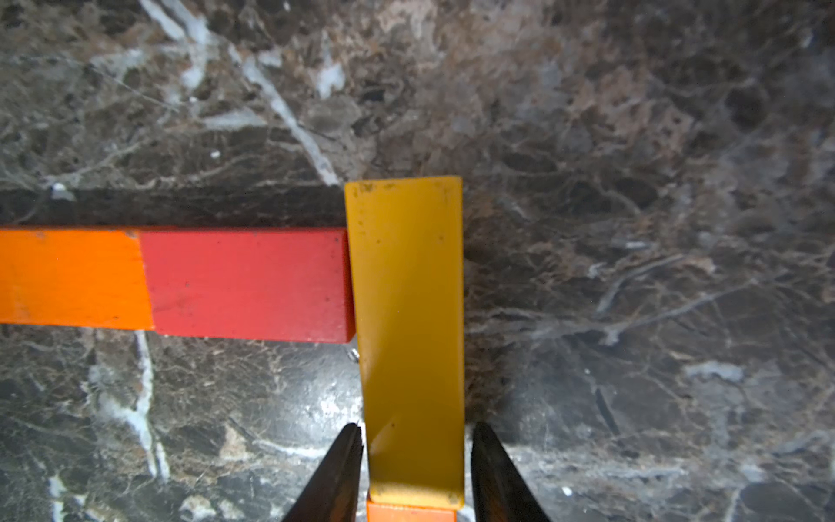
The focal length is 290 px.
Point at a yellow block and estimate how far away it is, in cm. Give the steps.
Pixel: (409, 326)
Opposite edges: (358, 345), (463, 343)
Size in the image = √((463 − 358)² + (345 − 343)²) = 105 px
Actual size ≈ 2.8 cm
Distance = focal length × actual size ÷ size in the image = 290 × 2.8 ÷ 105 = 7.7 cm
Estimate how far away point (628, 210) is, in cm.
8.1
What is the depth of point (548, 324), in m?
0.089
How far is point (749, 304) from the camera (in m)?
0.082
